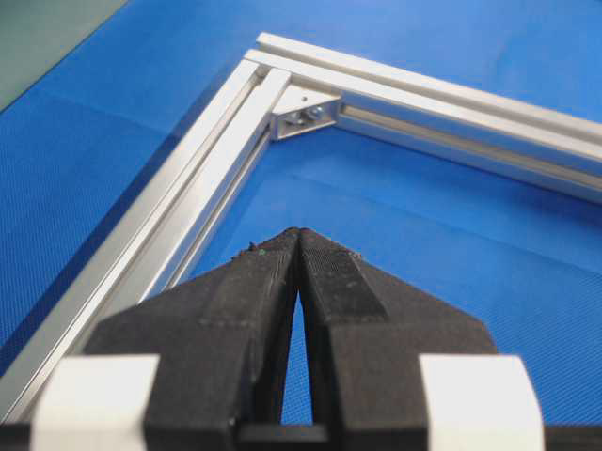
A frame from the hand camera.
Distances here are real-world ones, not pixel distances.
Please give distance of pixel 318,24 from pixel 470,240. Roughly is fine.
19 cm

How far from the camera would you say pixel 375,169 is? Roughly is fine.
31 cm

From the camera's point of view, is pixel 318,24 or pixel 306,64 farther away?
pixel 318,24

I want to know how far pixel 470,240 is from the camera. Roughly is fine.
28 cm

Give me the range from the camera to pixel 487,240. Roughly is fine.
28 cm

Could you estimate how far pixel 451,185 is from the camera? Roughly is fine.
31 cm

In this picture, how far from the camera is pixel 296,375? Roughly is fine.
23 cm

